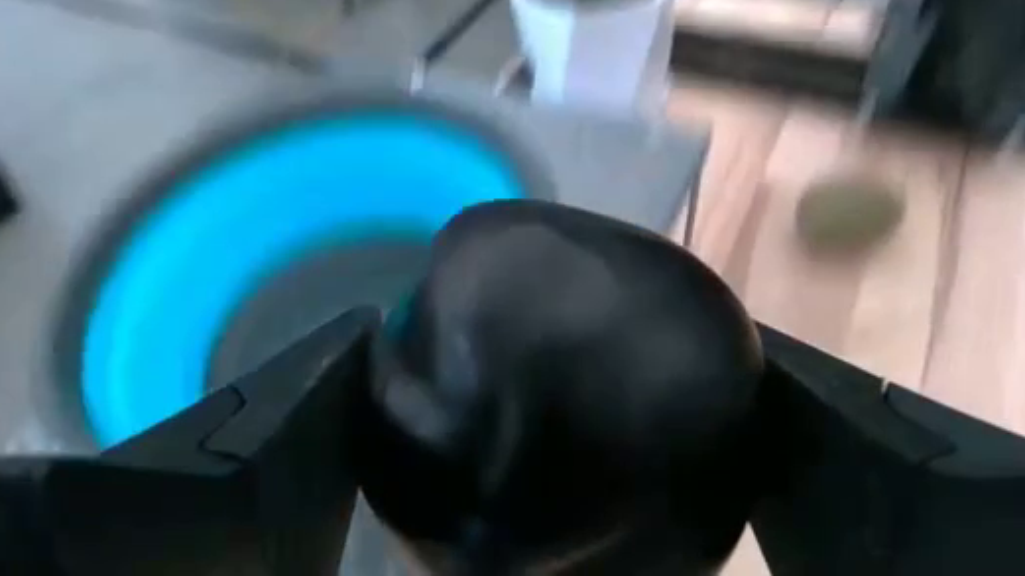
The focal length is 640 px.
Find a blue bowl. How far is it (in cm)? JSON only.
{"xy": [331, 175], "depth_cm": 31.2}
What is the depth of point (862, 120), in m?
0.564
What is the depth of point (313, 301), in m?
0.322
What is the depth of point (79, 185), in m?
2.047
